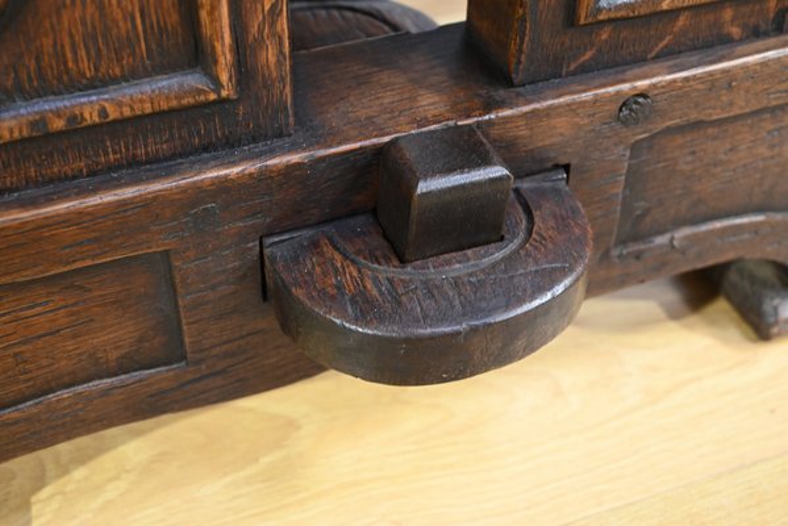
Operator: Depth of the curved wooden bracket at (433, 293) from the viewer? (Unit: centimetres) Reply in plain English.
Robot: In camera coordinates, the curved wooden bracket at (433, 293) has a depth of 60.1 centimetres.
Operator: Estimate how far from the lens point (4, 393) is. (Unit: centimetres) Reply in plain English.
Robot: Measured from the camera, point (4, 393) is 62.6 centimetres away.
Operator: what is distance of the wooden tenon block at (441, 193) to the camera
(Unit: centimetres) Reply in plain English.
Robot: The wooden tenon block at (441, 193) has a depth from the camera of 59.3 centimetres.
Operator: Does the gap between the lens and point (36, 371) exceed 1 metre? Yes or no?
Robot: No.
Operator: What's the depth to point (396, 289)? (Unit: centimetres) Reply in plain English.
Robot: The camera is separated from point (396, 289) by 60.3 centimetres.
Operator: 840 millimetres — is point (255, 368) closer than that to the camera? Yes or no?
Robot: Yes.
